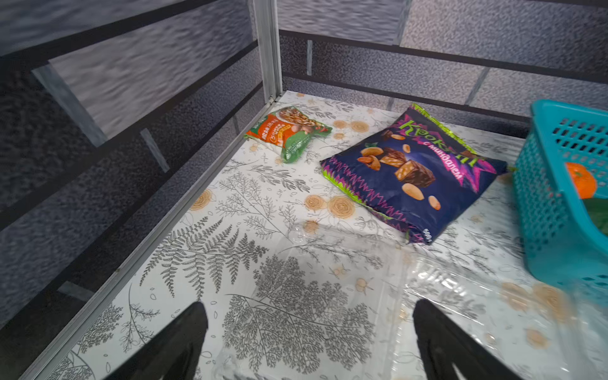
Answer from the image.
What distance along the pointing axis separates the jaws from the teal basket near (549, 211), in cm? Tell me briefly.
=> 13.8 cm ahead.
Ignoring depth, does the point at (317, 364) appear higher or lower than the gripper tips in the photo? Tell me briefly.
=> The point at (317, 364) is lower in the photo.
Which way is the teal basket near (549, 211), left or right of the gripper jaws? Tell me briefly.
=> Confirmed: right.
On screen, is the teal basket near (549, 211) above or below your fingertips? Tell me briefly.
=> The teal basket near (549, 211) appears above the fingertips in the image.
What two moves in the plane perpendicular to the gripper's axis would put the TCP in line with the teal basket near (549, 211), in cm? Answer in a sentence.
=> You'd move 27.0 cm to the right and 4.0 cm down.
